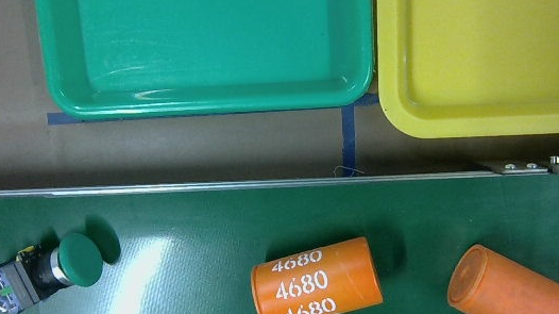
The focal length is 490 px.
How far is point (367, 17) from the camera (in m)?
0.364
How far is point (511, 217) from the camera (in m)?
0.344
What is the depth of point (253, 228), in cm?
35.2
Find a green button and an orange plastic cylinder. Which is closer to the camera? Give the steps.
Green button: pixel (80, 259), depth ≈ 34.5 cm
Orange plastic cylinder: pixel (493, 288), depth ≈ 31.3 cm
Depths: 31.3 < 34.5
Answer: orange plastic cylinder
